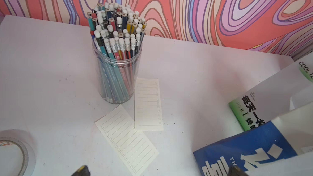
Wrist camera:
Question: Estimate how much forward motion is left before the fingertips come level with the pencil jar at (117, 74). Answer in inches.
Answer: In the gripper's forward direction, the gap from the tips to the pencil jar at (117, 74) measures 7.0 in.

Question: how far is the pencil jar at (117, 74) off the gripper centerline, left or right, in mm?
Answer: Centering the tool tip on the pencil jar at (117, 74) calls for a sideways translation of 72 mm left.

